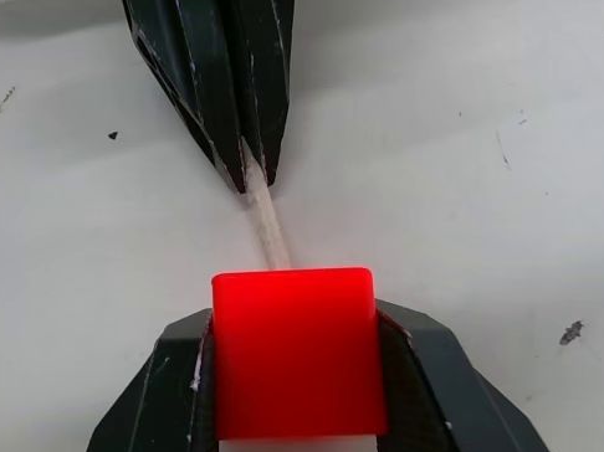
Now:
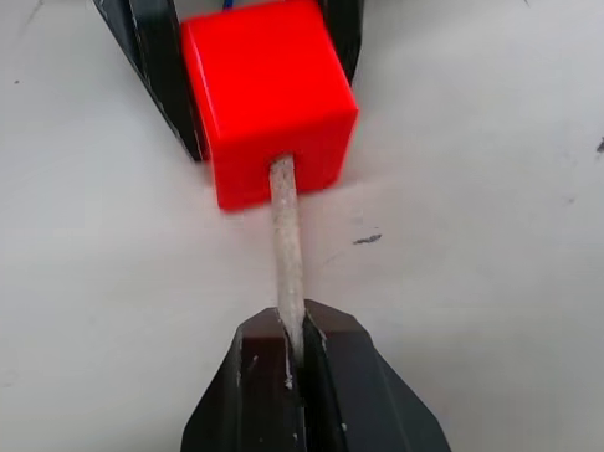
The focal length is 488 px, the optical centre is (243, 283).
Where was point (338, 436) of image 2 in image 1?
on the gripper
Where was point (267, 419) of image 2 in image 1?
on the gripper
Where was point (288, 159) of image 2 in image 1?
moved
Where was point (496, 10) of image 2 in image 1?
[497, 173]
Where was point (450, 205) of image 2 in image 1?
hidden
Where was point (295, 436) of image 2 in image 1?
on the gripper
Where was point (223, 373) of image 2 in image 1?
on the gripper
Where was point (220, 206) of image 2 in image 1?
moved
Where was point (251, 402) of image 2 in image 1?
on the gripper
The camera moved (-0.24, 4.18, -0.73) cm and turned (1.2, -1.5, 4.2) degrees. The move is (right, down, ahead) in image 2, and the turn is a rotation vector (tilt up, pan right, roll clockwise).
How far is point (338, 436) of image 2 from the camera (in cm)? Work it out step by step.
Same point in image 1: it moves with the camera, so can't triangulate
Depth by eye ~ 6.2 cm
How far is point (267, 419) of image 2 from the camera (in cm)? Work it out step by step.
Same point in image 1: it moves with the camera, so can't triangulate
Depth by eye ~ 6.2 cm
